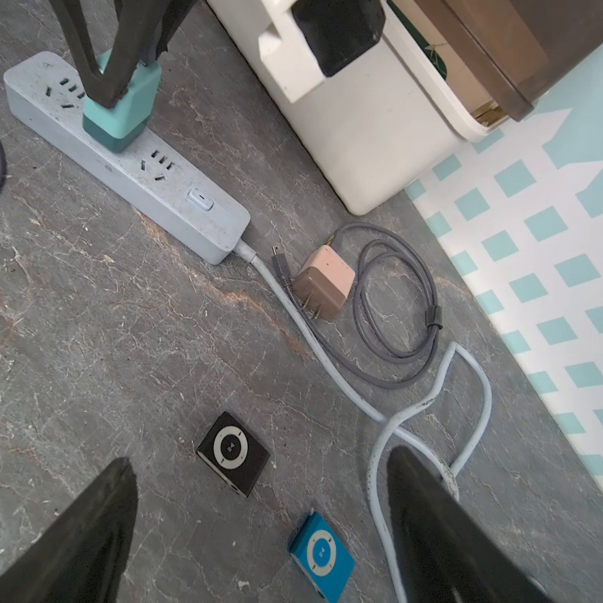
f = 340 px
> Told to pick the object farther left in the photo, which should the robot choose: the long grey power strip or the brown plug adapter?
The long grey power strip
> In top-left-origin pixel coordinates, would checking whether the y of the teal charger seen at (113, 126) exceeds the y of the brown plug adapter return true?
No
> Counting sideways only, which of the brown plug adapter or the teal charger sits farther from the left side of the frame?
The brown plug adapter
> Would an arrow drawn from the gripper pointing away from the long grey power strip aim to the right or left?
Right
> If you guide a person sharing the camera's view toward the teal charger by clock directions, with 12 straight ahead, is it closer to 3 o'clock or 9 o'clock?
9 o'clock
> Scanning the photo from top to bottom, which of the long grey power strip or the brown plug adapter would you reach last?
The brown plug adapter
